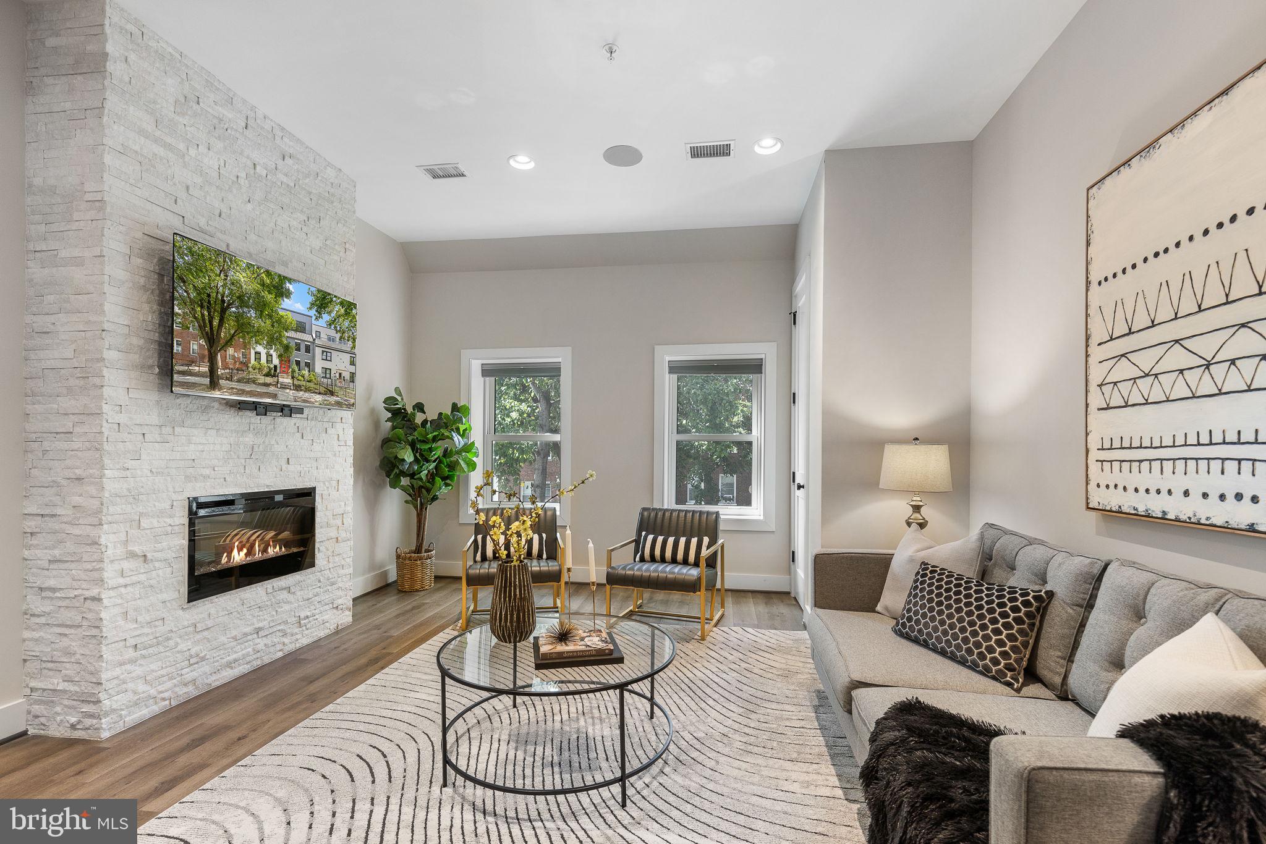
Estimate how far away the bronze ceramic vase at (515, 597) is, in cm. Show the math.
Edge pixels: (511, 561), (511, 644)
True span ~ 32.7 cm
Span in the image = 644 - 561 = 83 px
Focal length ~ 630 px
Distance from the camera = focal length * true span / span in the image = 630 * 32.7 / 83 = 248.2 cm
